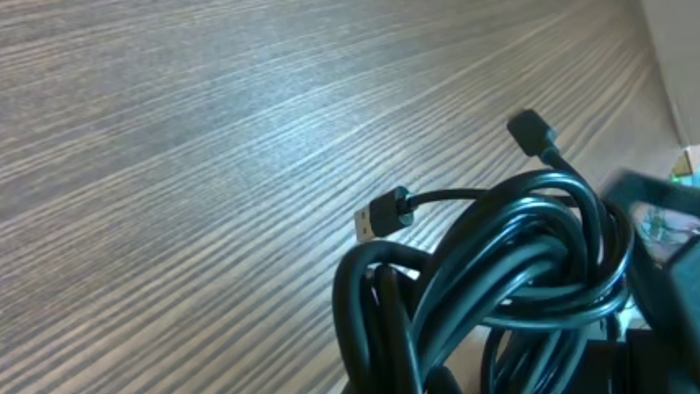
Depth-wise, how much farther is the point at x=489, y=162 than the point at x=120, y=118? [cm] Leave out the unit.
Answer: 17.8
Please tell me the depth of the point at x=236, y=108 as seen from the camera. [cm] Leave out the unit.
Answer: 30.1
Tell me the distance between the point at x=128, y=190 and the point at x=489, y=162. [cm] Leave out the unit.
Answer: 28.7
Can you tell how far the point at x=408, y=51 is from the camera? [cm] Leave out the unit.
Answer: 39.4
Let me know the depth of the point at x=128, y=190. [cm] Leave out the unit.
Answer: 26.1
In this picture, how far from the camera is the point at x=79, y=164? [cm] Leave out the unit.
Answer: 25.0
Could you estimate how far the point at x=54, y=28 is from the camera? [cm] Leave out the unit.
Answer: 25.1
